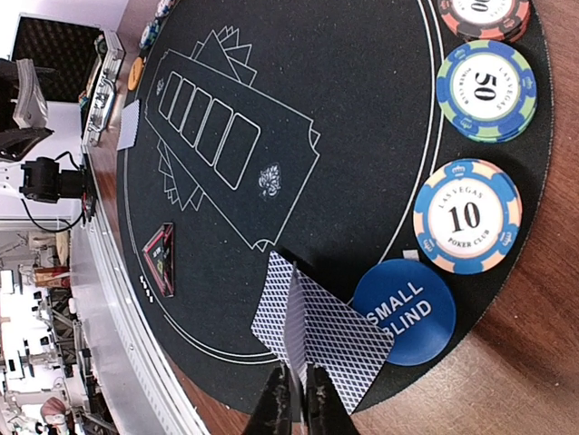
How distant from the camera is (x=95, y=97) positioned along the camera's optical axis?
463 millimetres

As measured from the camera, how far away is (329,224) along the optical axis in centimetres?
15.2

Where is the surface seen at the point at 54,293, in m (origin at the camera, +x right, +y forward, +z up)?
(-2.956, 3.023, -0.964)

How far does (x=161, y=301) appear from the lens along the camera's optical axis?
29.5cm

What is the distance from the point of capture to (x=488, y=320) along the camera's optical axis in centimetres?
10.1

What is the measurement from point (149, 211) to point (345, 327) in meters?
0.257

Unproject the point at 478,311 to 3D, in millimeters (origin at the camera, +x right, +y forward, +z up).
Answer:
(74, 102, -37)

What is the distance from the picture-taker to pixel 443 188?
0.101m

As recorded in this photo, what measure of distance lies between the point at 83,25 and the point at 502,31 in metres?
0.776

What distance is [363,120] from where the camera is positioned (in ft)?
0.452

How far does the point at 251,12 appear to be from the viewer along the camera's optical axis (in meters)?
0.195

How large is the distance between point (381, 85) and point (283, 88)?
0.065 metres

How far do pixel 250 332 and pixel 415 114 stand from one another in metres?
0.163

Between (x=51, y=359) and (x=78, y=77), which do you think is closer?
(x=78, y=77)

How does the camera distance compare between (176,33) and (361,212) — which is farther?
(176,33)

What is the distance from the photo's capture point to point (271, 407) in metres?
0.068

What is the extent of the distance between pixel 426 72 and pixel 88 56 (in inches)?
30.11

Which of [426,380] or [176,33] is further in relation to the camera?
[176,33]

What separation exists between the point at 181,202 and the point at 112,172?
271 mm

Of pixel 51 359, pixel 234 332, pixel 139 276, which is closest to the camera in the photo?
pixel 234 332

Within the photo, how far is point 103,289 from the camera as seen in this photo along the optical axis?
48.4 centimetres

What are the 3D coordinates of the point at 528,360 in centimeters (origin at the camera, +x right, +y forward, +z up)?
(9.4, 8.7, -5.7)

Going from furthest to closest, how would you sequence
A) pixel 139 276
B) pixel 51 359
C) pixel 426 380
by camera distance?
pixel 51 359 > pixel 139 276 > pixel 426 380
